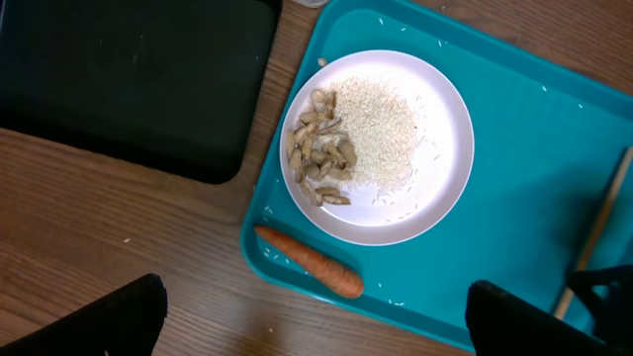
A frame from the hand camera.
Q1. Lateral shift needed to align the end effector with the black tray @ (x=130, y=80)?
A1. 18.3 cm left

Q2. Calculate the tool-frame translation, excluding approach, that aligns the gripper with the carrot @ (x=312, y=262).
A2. 0.5 cm left; 14.3 cm down

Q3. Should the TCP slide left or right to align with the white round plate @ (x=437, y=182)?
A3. Right

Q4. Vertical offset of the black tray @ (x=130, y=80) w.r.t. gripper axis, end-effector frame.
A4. 2.1 cm up

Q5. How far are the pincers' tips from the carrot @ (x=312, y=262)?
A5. 23.0 cm

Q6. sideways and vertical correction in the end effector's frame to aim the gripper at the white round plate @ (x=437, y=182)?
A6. 12.3 cm right; 7.6 cm down

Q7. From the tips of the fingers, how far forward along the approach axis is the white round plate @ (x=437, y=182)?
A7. 22.3 cm

